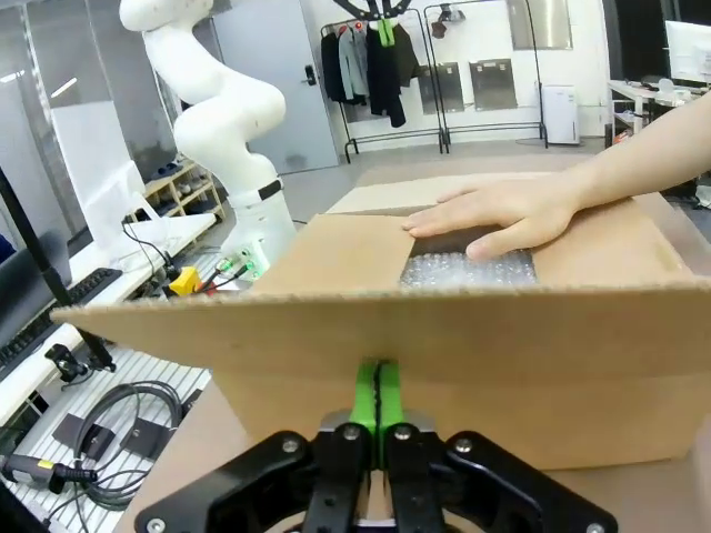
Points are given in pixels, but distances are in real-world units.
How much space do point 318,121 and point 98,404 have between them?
11.851 feet

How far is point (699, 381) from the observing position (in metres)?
0.159

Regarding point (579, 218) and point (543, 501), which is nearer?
point (543, 501)

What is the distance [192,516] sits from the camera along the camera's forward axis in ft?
0.234

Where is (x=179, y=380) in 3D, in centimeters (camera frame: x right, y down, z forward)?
(-31.4, 18.1, 62.9)

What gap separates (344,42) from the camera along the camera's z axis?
3.288m

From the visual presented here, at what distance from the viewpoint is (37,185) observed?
2012 millimetres

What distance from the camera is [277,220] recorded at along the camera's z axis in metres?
0.809

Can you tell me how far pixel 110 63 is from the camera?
7.679 feet

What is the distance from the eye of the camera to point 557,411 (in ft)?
0.642

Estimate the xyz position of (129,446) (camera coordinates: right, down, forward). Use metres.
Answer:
(-0.354, 0.262, 0.502)

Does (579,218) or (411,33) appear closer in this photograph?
(579,218)

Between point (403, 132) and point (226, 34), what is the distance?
2097 mm

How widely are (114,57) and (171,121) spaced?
80.5 centimetres

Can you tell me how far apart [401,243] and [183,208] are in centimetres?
319.3

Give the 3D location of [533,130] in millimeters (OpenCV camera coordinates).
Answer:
(1687, -1419, 3499)

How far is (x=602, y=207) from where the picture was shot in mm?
371

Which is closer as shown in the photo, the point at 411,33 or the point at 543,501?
the point at 543,501

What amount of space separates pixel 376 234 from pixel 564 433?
0.266m

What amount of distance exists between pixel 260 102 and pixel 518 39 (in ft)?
11.103

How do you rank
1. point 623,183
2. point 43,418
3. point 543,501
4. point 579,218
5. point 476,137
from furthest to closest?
point 476,137
point 43,418
point 579,218
point 623,183
point 543,501

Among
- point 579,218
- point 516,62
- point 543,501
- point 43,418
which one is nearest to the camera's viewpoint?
point 543,501

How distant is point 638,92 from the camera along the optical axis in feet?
6.878
